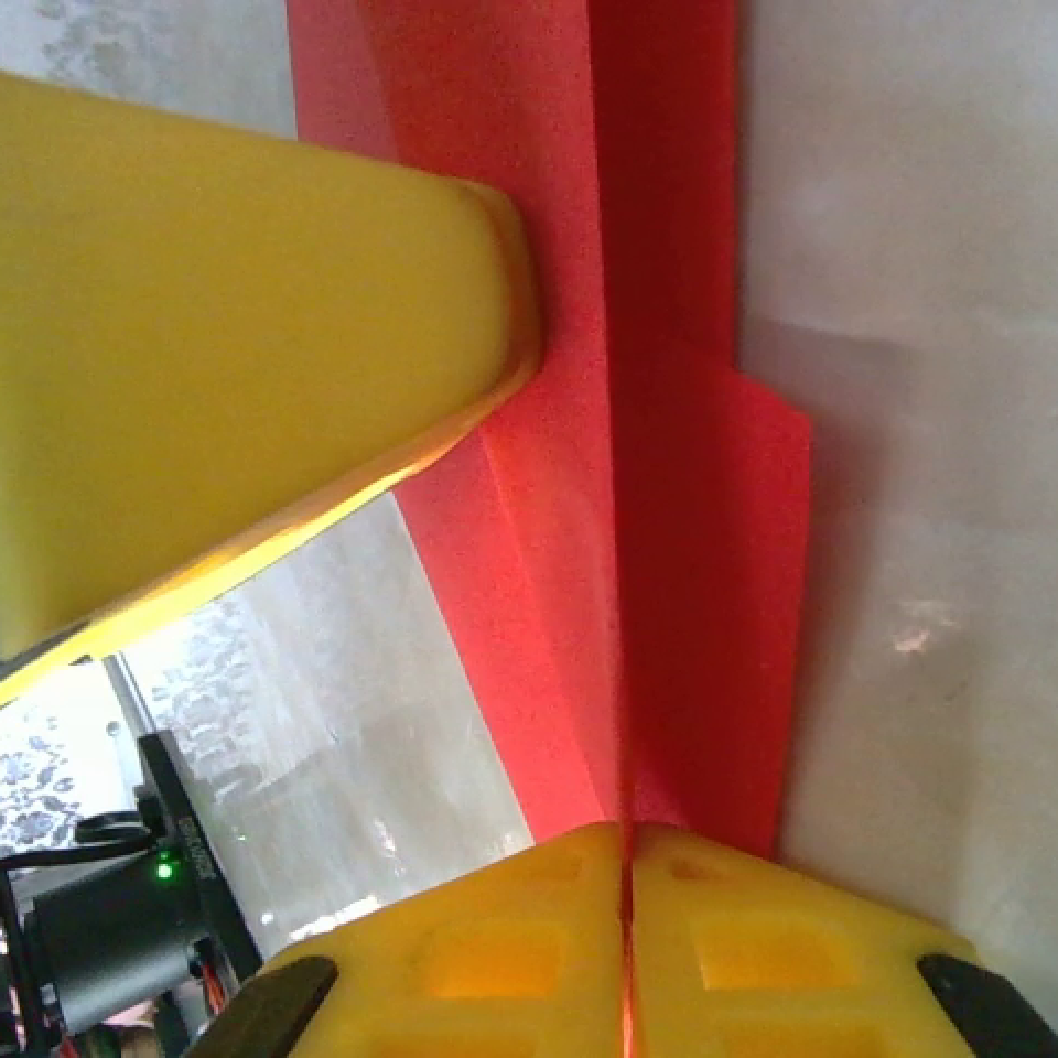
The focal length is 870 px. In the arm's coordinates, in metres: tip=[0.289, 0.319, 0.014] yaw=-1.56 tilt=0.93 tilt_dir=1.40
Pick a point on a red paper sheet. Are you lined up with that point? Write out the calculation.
Red paper sheet: pixel (611, 538)
Spot straight below the gripper: (673, 848)
Gap right in the picture ≈ -0.005 m
Gap up in the picture ≈ 0.036 m
Picture right, in the arm's axes = (cos(yaw), sin(yaw)) = (cos(-1.56), sin(-1.56)) = (0.011, -1.000)
Picture up, in the arm's axes = (-sin(yaw), cos(yaw)) = (1.000, 0.011)
Move = gap right × picture right + gap up × picture up = -0.005 × (0.011, -1.000) + 0.036 × (1.000, 0.011) = (0.036, 0.005) m
New position = tip + move = (0.289, 0.319) + (0.036, 0.005) = (0.325, 0.324) m
Length of the move = √(0.036² + 0.005²) = 0.036 m
Lined up (within 0.02 m)? 0.036 ≥ 0.02, so no
